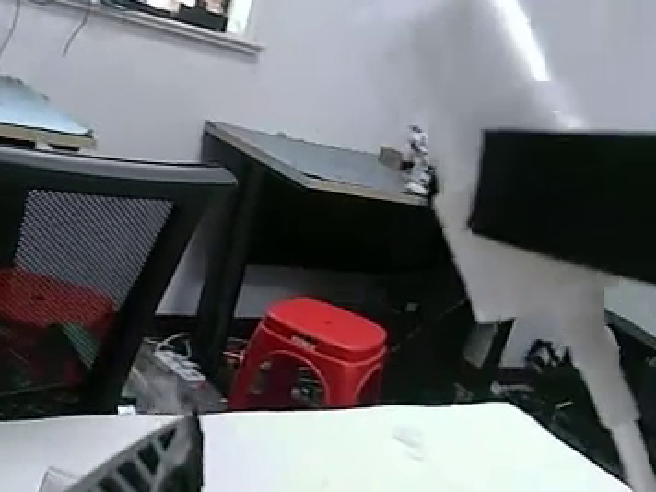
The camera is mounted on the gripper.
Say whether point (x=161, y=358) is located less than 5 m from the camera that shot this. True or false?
true
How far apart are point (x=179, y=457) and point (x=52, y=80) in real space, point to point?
~2.02 m
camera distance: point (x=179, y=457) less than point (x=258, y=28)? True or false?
true
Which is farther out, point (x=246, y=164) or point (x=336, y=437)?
point (x=246, y=164)
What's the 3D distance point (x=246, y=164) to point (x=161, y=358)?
~0.57 m
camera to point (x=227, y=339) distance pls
~2.26 m
